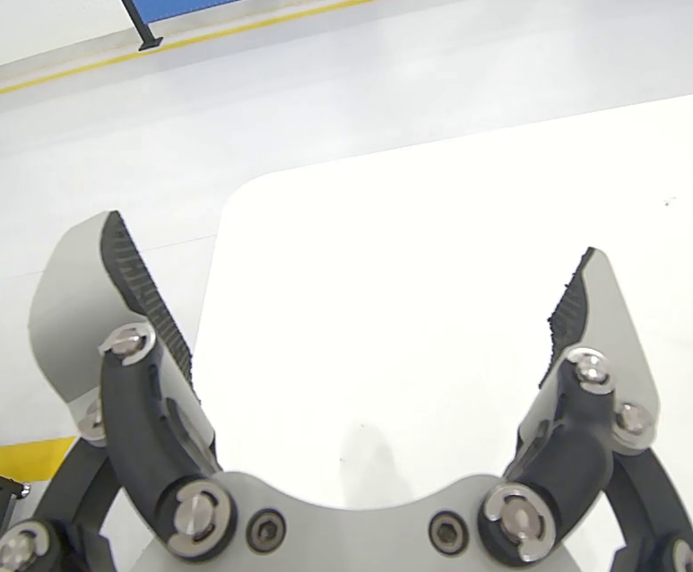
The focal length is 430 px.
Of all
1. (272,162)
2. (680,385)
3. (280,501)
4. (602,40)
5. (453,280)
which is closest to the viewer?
(280,501)

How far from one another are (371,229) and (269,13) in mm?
2644

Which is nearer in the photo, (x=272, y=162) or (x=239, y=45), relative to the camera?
(x=272, y=162)

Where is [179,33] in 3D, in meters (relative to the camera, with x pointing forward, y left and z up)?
(2.451, 1.028, 1.538)

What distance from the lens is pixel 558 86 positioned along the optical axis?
1516 mm

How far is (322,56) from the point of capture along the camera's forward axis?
1948 millimetres

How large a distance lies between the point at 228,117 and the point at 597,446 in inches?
75.23

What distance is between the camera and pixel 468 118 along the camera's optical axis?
1490 mm

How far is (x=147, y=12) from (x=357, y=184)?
8.844 ft

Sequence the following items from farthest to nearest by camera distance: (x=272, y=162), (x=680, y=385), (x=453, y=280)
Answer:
(x=272, y=162) > (x=453, y=280) > (x=680, y=385)

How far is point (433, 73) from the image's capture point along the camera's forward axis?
1705mm

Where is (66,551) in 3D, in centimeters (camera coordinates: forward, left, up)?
(7.6, 4.7, -4.5)

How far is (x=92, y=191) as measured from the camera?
161.1 centimetres

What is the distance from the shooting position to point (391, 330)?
0.310 meters

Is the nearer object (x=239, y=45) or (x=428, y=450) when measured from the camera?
(x=428, y=450)

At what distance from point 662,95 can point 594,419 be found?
1845 mm

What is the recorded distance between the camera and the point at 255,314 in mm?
340

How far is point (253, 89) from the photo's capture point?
6.119 ft

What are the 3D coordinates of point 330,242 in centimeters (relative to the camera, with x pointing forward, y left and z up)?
(37.1, 1.4, 3.8)

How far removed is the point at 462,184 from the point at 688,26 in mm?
2122

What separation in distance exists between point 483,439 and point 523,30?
2134 mm

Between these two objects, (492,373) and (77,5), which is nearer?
(492,373)

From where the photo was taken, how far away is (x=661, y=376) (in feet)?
0.839
